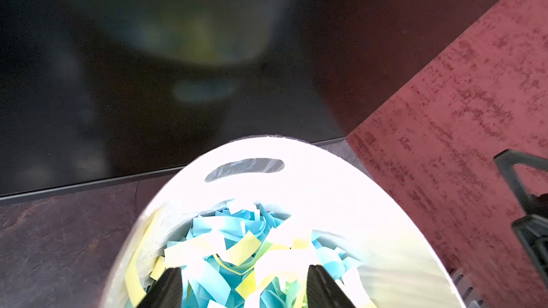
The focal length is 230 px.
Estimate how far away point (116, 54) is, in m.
0.139
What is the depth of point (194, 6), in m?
0.136
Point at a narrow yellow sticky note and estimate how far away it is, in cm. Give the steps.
Location: (248, 245)
Edge pixels: (227, 262), (256, 237)
Span in pixels = sqrt((256 - 227)^2 + (262 - 237)^2) = 38 px
Real span: about 3.7 cm
Distance = focal length * real span / span in pixels = 230 * 3.7 / 38 = 22.4 cm
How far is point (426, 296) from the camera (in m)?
0.206
